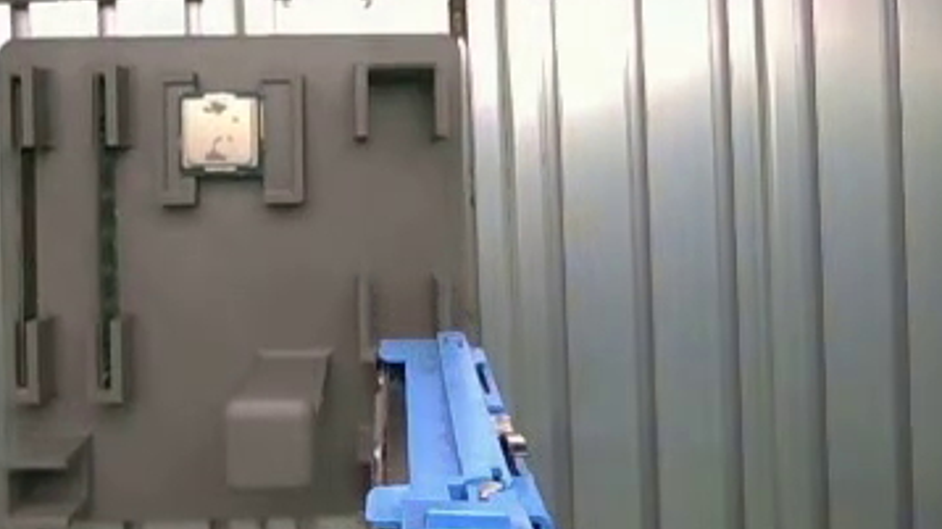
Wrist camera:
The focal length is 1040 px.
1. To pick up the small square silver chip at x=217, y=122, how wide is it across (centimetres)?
About 3.4 cm, judging by the image.
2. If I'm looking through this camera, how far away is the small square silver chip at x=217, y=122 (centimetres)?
Close to 45.3 cm.
